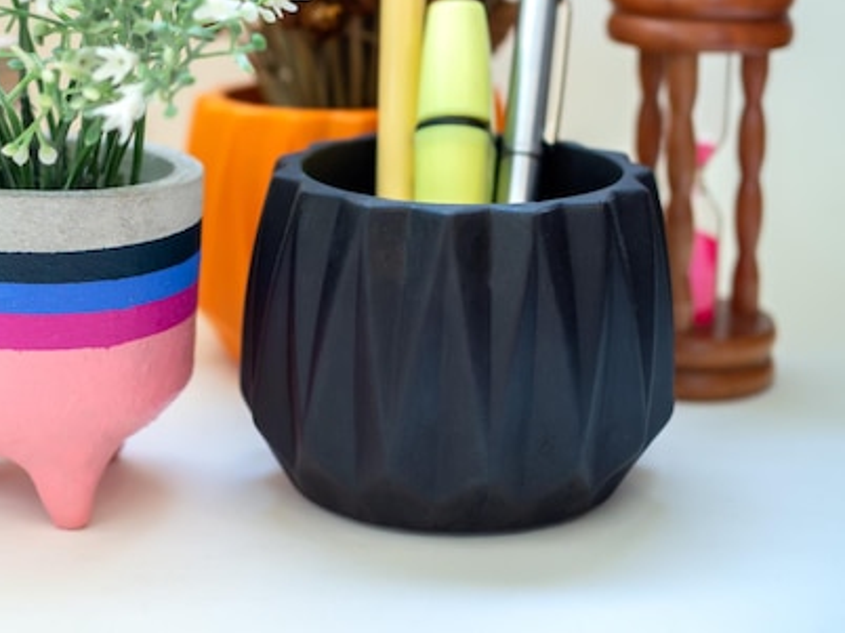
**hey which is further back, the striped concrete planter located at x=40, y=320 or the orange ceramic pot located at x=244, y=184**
the orange ceramic pot

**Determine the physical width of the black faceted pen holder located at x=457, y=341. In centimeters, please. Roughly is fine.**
10cm

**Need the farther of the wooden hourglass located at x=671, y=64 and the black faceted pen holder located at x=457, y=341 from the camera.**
the wooden hourglass

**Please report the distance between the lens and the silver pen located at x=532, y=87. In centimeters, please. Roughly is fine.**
67cm

